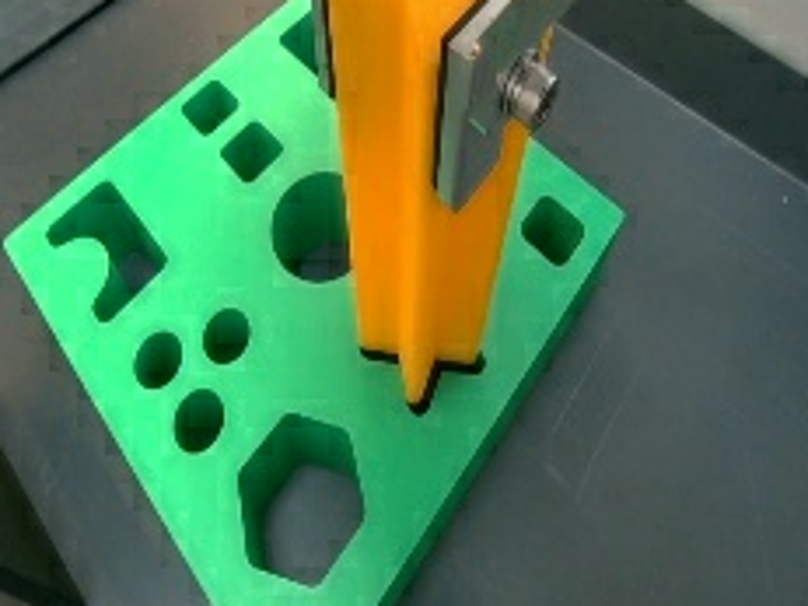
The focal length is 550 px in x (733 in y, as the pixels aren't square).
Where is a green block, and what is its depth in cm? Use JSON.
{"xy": [166, 274], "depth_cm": 26.8}
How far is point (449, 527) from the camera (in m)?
0.259
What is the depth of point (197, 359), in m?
0.248
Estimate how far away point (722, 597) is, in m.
0.244
